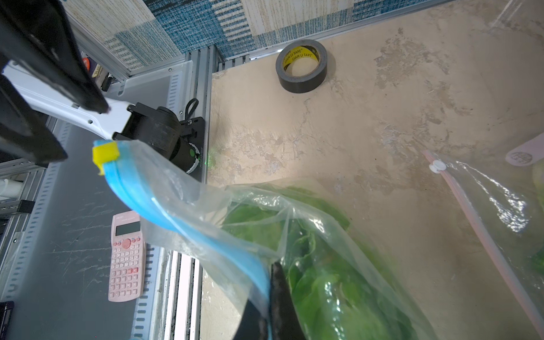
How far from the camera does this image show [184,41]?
0.521m

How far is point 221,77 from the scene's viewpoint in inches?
19.33

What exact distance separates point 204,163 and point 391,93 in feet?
1.286

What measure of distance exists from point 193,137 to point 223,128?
0.233ft

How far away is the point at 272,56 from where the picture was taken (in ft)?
1.553

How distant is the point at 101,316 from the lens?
368 millimetres

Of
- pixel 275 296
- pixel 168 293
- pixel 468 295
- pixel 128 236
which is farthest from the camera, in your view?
pixel 128 236

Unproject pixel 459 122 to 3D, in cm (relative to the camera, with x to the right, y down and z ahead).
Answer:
(30.8, -7.3, 32.7)

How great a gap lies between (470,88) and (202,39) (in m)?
0.592

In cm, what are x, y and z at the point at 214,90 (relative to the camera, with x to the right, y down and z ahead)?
(-14.5, -18.6, 48.4)

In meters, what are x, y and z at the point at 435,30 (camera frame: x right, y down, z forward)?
(0.321, -0.255, 0.387)

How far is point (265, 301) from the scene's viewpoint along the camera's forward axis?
7.4 cm

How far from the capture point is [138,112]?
297mm

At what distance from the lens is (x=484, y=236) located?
0.268 m

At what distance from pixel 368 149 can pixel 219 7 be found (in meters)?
0.449

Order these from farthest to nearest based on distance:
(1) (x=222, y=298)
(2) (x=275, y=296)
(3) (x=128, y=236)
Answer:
(3) (x=128, y=236) → (1) (x=222, y=298) → (2) (x=275, y=296)

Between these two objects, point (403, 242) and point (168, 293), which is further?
point (168, 293)

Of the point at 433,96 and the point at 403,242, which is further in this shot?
the point at 433,96

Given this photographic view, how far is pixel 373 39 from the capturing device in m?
0.416

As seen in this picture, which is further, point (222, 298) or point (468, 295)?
point (222, 298)

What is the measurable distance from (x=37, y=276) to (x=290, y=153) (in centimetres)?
62.5

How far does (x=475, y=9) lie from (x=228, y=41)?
536mm

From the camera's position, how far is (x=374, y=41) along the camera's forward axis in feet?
1.359
